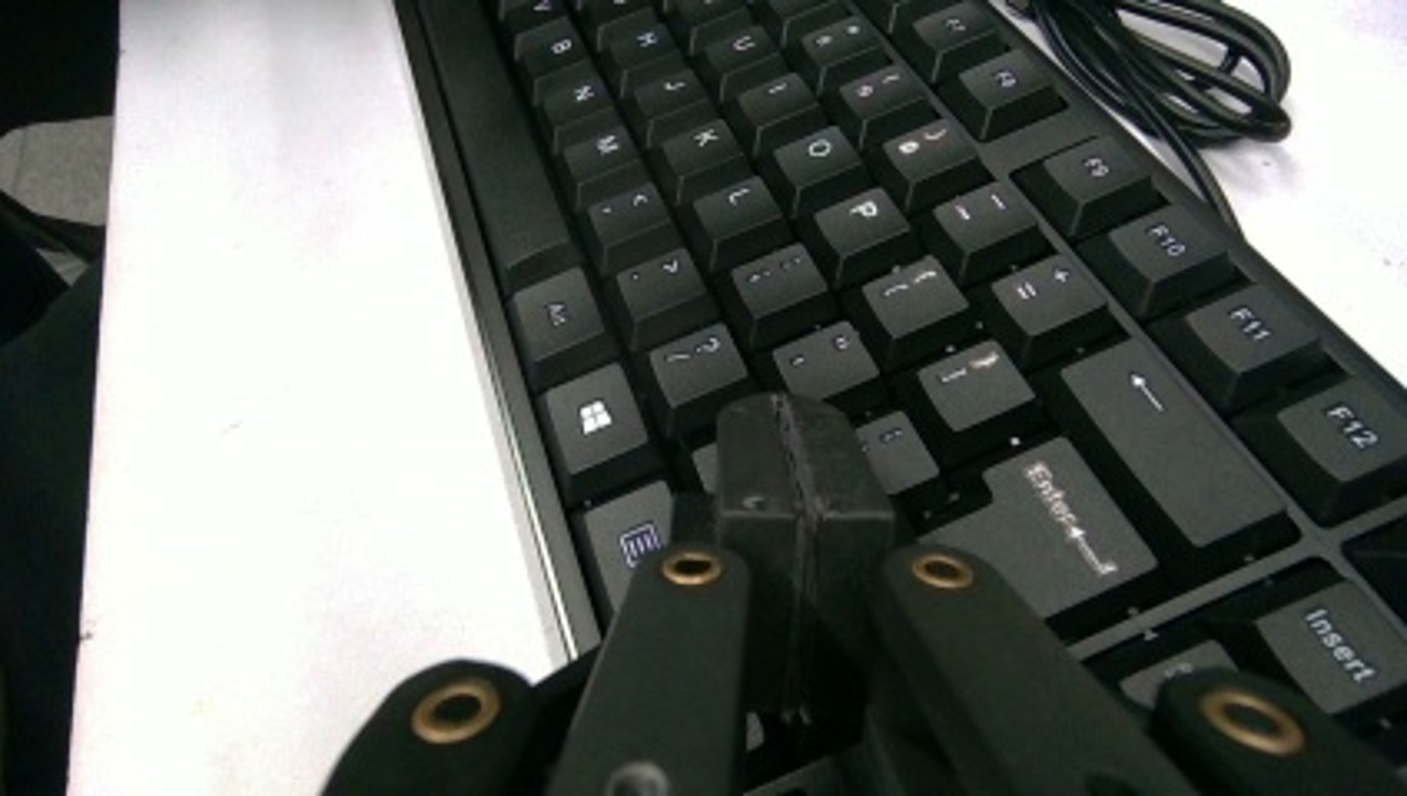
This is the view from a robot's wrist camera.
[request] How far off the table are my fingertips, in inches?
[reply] 0.9
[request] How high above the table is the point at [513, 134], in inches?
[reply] 0.7
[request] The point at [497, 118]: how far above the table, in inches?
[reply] 0.7
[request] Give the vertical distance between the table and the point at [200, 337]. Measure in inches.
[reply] 0.0
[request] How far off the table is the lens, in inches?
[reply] 4.9
